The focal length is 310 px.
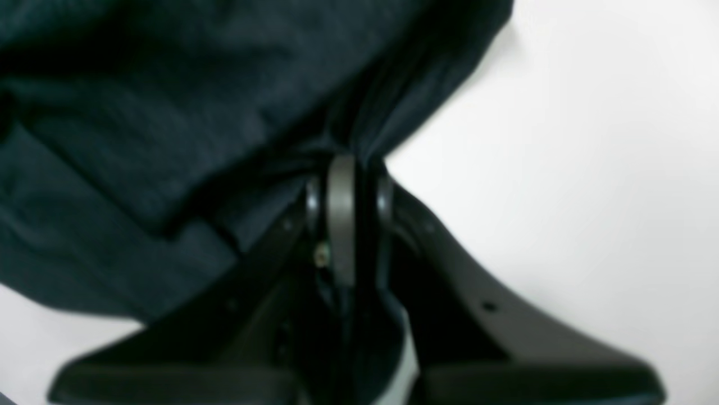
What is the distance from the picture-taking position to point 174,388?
3.7 centimetres

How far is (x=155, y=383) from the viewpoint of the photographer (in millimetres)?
37
